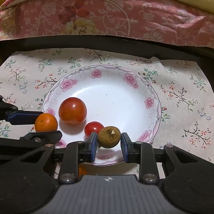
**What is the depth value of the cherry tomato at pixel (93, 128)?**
18.6 cm.

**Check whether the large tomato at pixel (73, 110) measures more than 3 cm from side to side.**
Yes.

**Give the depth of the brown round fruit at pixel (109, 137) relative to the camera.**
13.3 cm.

